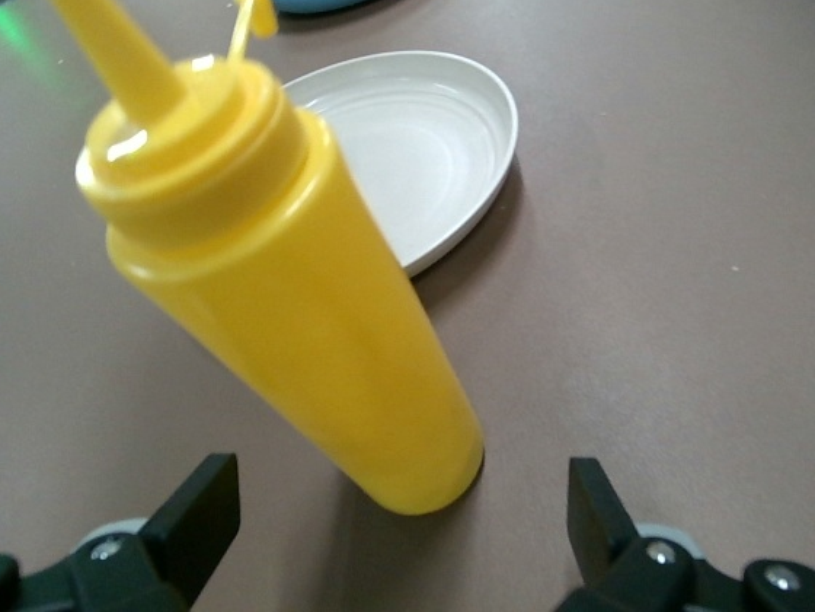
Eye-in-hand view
To centre the yellow squeeze bottle at (224, 193) in a zoomed-in view, which direction should the view window pan, right or left? left
Would the yellow squeeze bottle at (224, 193) get closer to the centre if the camera's view shifted left? yes
